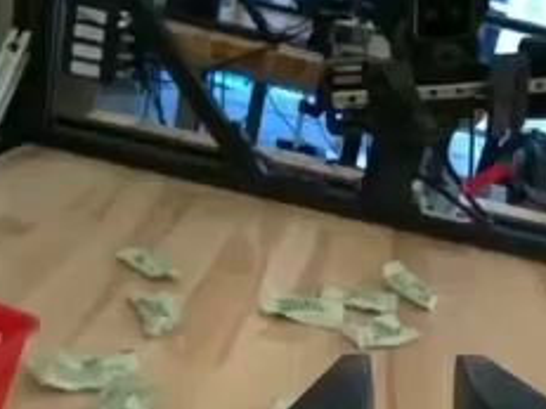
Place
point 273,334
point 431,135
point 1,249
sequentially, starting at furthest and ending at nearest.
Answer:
point 431,135 > point 1,249 > point 273,334

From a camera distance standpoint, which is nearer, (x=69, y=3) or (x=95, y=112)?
(x=69, y=3)

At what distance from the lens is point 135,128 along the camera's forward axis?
0.823 metres

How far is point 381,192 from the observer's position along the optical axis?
29.44 inches

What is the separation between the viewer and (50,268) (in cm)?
53.5

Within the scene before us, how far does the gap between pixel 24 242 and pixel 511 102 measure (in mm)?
364

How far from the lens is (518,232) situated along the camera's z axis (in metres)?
0.748

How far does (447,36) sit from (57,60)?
15.23 inches

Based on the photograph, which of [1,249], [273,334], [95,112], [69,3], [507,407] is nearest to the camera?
[507,407]

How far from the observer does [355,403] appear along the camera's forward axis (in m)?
0.087

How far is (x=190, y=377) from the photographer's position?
437 millimetres

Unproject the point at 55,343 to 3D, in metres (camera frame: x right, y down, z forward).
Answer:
(-0.122, 0.080, 0.447)

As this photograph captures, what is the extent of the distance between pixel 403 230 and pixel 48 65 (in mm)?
368

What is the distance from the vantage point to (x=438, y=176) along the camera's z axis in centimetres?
75.5

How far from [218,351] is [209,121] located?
1.090ft

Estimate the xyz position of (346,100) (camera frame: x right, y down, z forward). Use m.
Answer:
(0.056, -0.077, 0.581)

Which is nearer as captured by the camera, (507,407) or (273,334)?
(507,407)

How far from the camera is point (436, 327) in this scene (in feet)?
1.808

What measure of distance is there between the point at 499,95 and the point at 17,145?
0.462 m

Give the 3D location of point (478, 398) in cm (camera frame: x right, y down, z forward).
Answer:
(2.5, 2.3, 9.0)

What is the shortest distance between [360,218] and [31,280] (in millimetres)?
340

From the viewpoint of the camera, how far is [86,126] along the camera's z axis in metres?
0.809
